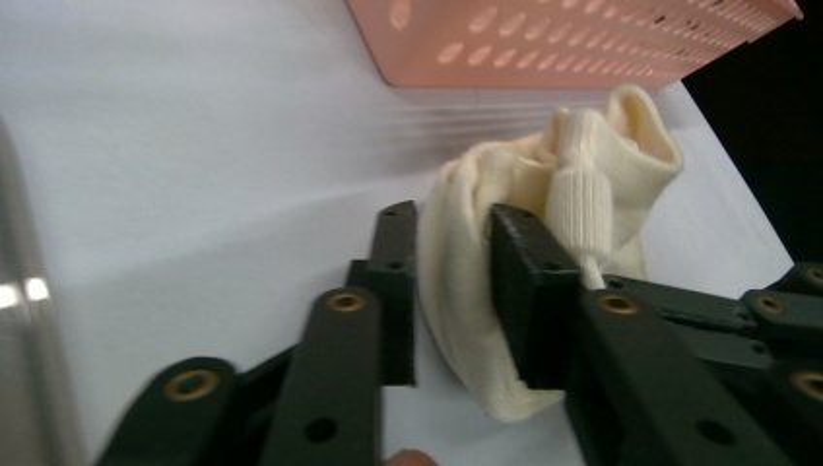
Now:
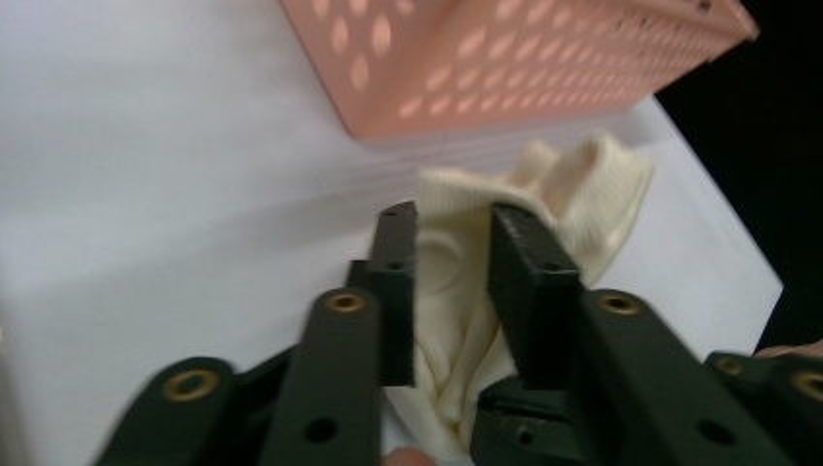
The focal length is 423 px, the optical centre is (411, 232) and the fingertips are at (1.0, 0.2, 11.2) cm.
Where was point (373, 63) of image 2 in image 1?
[415, 1]
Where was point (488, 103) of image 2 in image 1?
[523, 61]
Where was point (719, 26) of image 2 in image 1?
[764, 3]
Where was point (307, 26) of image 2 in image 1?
out of view
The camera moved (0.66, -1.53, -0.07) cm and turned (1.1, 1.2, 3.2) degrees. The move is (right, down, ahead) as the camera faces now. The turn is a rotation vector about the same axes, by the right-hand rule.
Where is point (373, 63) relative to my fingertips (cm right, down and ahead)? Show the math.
In image 1: (415, 1)
Lens distortion: small
Without the rotation = (415, 1) rotated by (-1.1, -1.2, -3.2) degrees = (394, 12)
Shift in y = 12 − 63 = -51 px
Pixels from centre = 12 − 232 = -220 px
Depth = (focal length × move down − pixels from centre × move ahead) ÷ shift = (423 × (-1.53) − (-220) × (-0.07)) ÷ (-51) = (-647.19 − 15.4) ÷ (-51) = -662.59 ÷ (-51) = 13.0 cm
Right of the camera = (x − centre x) × depth ÷ focal length = (373 − 411) × 13.0 ÷ 423 = -1.2 cm
Down from the camera = (y − centre y) × depth ÷ focal length = (63 − 232) × 13.0 ÷ 423 = -5.2 cm
From the fingertips = (right, down, depth) − fingertips = (-1.2, -5.2, 13.0) − (1.0, 0.2, 11.2) = (-2.2, -5.4, 1.8) cm
Between the fingers? no
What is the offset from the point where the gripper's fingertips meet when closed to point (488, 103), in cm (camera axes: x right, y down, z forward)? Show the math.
In image 1: (523, 61)
Lens distortion: small
Without the rotation = (523, 61) rotated by (-1.1, -1.2, -3.2) degrees = (503, 66)
Shift in y = 66 − 103 = -37 px
Pixels from centre = 66 − 232 = -166 px
Depth = (focal length × move down − pixels from centre × move ahead) ÷ shift = (423 × (-1.53) − (-166) × (-0.07)) ÷ (-37) = (-647.19 − 11.62) ÷ (-37) = -658.81 ÷ (-37) = 17.8 cm
Right of the camera = (x − centre x) × depth ÷ focal length = (488 − 411) × 17.8 ÷ 423 = 3.2 cm
Down from the camera = (y − centre y) × depth ÷ focal length = (103 − 232) × 17.8 ÷ 423 = -5.4 cm
From the fingertips = (right, down, depth) − fingertips = (3.2, -5.4, 17.8) − (1.0, 0.2, 11.2) = (2.2, -5.6, 6.6) cm
Between the fingers? no
